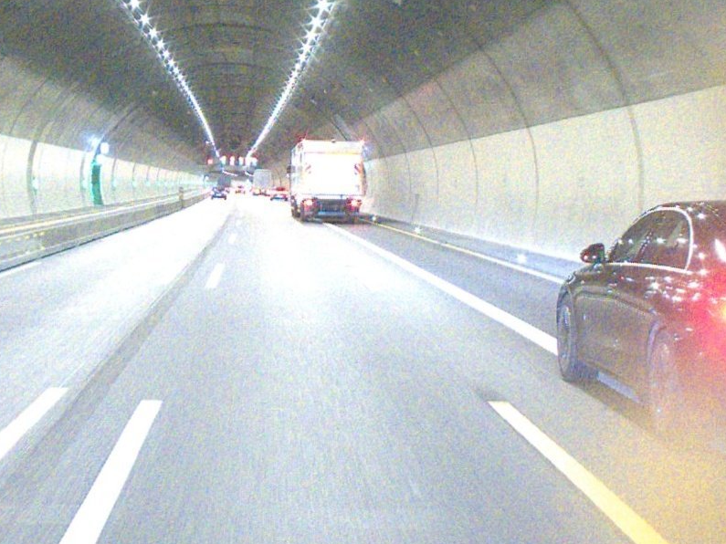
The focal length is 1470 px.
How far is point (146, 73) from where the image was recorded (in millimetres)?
76958

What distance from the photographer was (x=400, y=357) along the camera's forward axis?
13511mm

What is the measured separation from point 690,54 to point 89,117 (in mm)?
57223

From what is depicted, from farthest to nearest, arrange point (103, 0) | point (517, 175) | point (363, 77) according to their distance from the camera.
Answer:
point (363, 77)
point (103, 0)
point (517, 175)

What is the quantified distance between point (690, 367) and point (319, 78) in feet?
219

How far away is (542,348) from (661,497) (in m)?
6.88

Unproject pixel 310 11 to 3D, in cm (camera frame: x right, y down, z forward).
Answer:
(-187, -892, 5252)

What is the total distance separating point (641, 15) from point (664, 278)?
600 inches

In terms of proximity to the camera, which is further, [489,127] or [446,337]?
[489,127]

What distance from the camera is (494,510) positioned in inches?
283

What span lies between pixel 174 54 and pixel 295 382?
63496 millimetres

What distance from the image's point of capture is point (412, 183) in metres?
66.1

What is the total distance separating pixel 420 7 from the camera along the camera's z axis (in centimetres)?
3955

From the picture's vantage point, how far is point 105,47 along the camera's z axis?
5937 centimetres

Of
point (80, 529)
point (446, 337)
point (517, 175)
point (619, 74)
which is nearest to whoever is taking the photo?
point (80, 529)

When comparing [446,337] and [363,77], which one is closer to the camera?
[446,337]

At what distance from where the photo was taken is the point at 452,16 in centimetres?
3720

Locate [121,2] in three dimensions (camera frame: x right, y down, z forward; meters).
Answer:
(-8.11, -8.62, 48.86)

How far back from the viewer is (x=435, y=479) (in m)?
7.91

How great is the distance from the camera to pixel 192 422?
31.6 ft

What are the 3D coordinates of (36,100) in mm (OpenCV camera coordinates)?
(-12860, -6439, 57461)

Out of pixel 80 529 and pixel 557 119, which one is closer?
pixel 80 529

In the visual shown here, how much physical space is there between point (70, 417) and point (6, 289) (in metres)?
11.6
